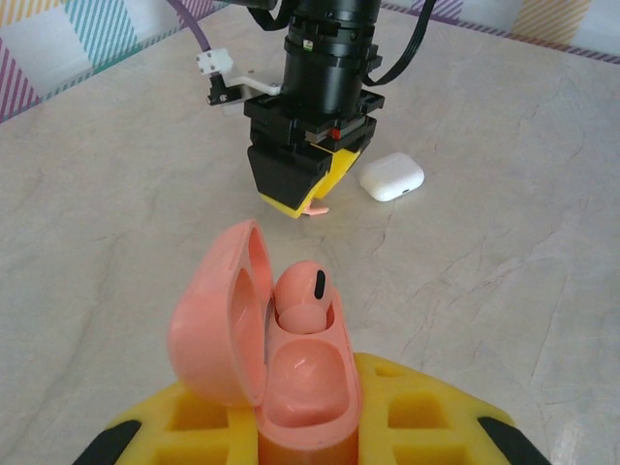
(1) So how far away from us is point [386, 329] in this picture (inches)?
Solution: Approximately 11.2 in
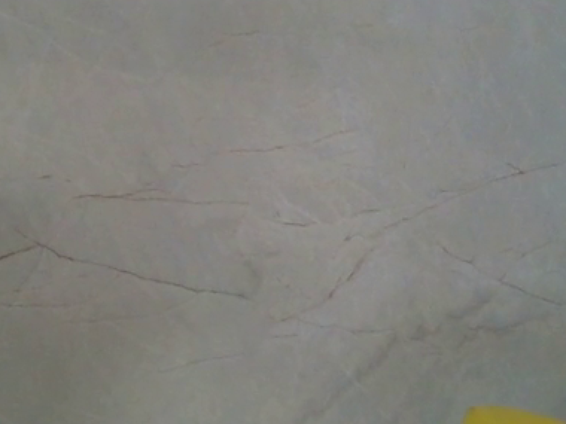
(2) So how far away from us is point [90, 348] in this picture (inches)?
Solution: Approximately 5.7 in
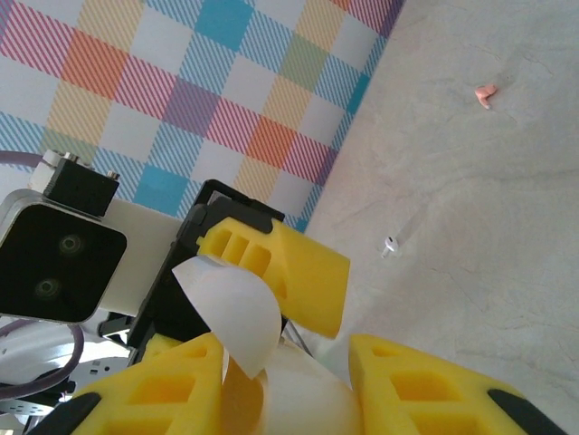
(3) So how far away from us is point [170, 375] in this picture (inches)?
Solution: Approximately 2.8 in
